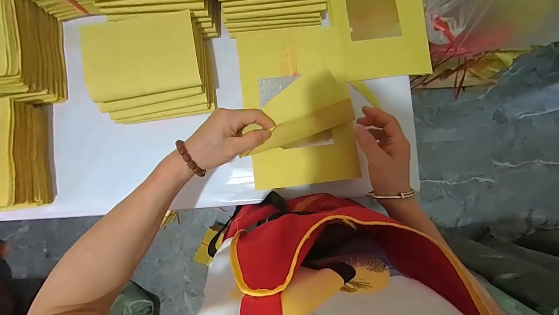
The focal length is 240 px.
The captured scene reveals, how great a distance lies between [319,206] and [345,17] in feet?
1.07

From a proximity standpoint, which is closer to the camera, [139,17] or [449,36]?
[139,17]

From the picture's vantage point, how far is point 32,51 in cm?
38.6

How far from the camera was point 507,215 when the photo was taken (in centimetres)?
126.4

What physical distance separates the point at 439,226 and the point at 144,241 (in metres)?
1.40

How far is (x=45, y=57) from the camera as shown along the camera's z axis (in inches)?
16.00

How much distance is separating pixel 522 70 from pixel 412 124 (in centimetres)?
147.7

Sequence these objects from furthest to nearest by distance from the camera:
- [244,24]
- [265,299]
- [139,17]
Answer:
[244,24] > [139,17] > [265,299]

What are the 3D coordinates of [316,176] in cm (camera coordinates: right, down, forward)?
(5.5, 2.8, 36.5)

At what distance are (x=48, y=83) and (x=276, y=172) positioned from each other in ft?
1.34

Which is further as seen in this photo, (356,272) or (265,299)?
(356,272)

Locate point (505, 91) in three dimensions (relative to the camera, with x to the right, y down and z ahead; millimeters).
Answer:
(1198, -352, 1306)

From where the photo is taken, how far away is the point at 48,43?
0.42 m

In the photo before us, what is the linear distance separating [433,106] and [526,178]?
600 mm

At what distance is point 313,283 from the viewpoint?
0.17 meters

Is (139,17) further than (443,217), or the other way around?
(443,217)

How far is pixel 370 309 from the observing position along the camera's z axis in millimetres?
149

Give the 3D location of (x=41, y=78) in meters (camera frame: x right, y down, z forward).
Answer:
(-0.385, -0.128, 0.394)

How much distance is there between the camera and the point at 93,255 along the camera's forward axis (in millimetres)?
238

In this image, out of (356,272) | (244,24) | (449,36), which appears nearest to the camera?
(356,272)

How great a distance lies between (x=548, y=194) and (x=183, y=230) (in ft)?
6.31

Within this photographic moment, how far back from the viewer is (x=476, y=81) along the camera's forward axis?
1248mm

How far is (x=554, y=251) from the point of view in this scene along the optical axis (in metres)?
1.23
